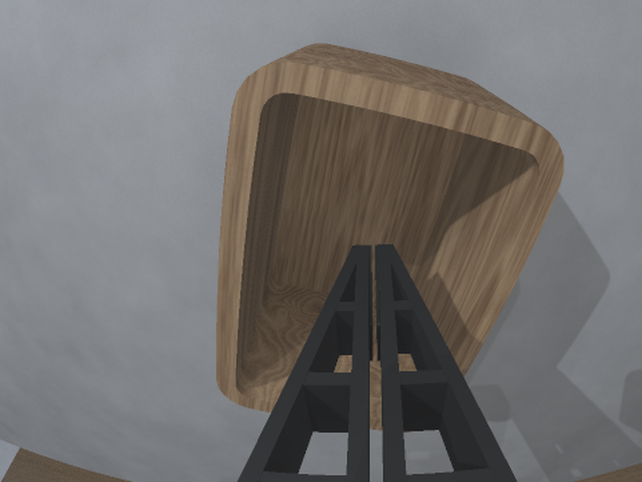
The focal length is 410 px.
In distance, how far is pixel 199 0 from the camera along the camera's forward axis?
5.07 inches

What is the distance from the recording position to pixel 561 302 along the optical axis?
7.12 inches

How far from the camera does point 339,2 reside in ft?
0.413

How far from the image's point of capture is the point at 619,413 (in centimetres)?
22.9

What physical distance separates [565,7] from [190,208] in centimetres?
17.2

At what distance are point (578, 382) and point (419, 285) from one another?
0.475ft

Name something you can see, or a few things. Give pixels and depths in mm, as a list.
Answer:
- bin (371, 196): 159 mm

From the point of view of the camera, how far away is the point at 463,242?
0.409 feet

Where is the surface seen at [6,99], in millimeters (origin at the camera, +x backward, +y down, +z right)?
(-154, -66, -157)

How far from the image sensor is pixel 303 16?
0.425 ft

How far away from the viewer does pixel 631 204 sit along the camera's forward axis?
150 mm

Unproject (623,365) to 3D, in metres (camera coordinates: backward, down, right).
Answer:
(-0.203, 0.082, 0.189)

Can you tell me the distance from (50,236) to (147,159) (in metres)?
0.085

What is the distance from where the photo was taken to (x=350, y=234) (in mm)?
169
